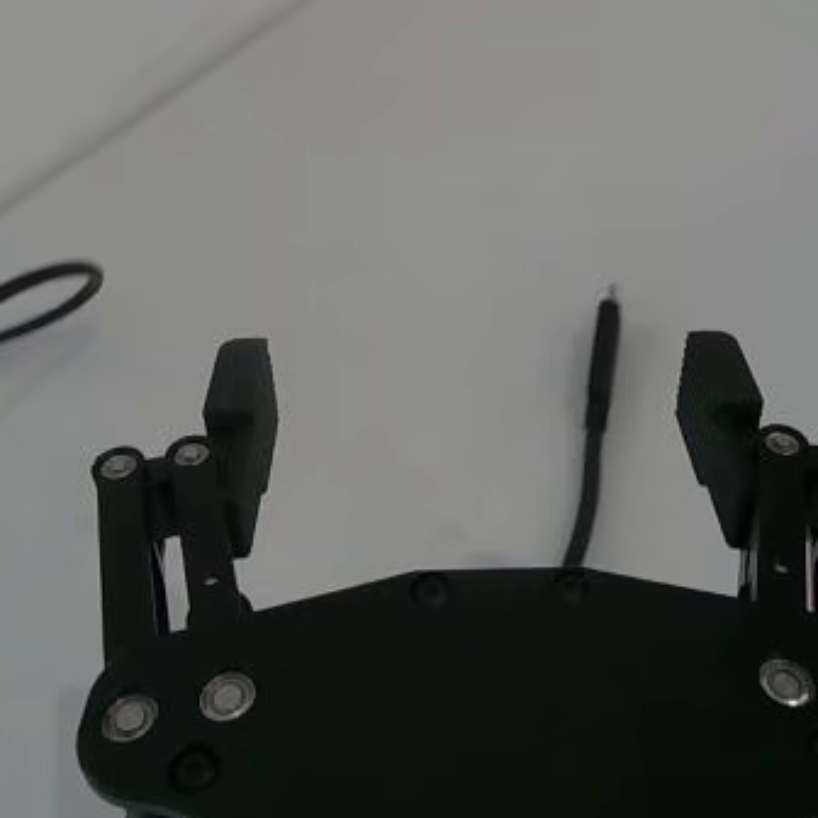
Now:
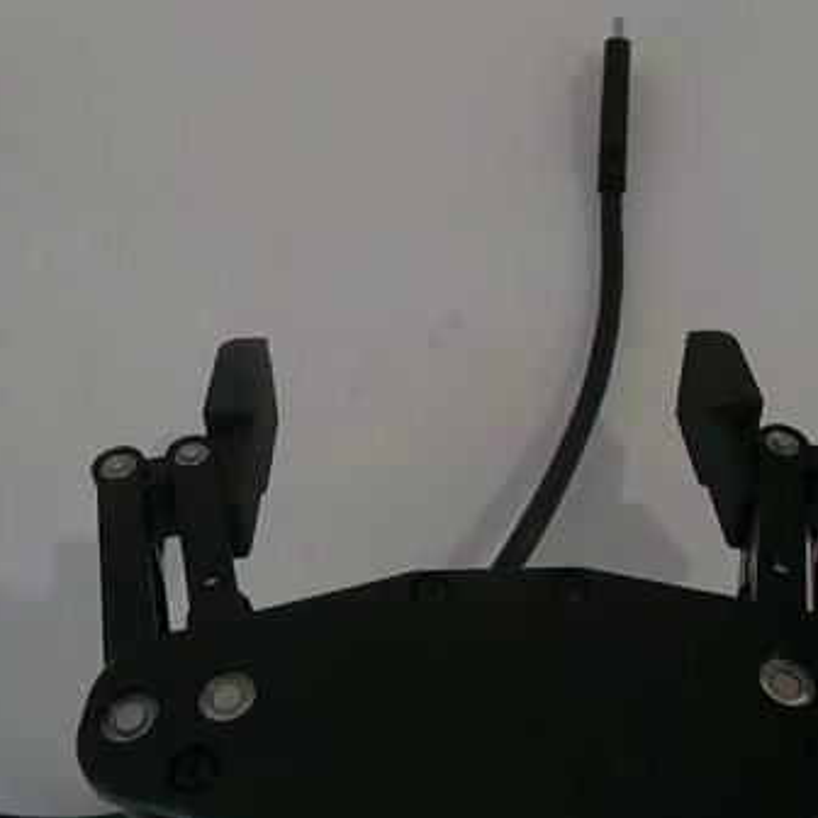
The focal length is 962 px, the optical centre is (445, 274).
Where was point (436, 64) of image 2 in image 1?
[466, 314]
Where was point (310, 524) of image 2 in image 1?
hidden
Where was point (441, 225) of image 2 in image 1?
[454, 447]
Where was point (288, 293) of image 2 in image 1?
[319, 496]
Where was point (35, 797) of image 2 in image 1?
out of view
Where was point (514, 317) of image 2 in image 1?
[506, 530]
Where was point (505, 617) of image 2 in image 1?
on the gripper
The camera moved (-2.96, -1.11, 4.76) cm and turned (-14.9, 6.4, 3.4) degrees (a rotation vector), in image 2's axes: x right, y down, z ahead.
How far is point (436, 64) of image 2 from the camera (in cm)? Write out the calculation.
In image 1: (466, 314)
Lens distortion: small
Corrected for the turn = (466, 314) rotated by (14.9, -6.4, -3.4) degrees = (352, 62)
Disparity in x = 352 - 436 = -84 px
Pixels from centre = 352 - 445 = -93 px
Depth = (focal length × move right - pixels from centre × move ahead) / disparity = (962 × (-2.96) - (-93) × 4.76) / (-84) = (-2847.52 - (-442.68)) / (-84) = -2404.84 / (-84) = 28.6 cm
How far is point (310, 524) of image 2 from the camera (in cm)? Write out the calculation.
In image 1: hidden, so can't triangulate
Estimated depth ≈ 22.4 cm
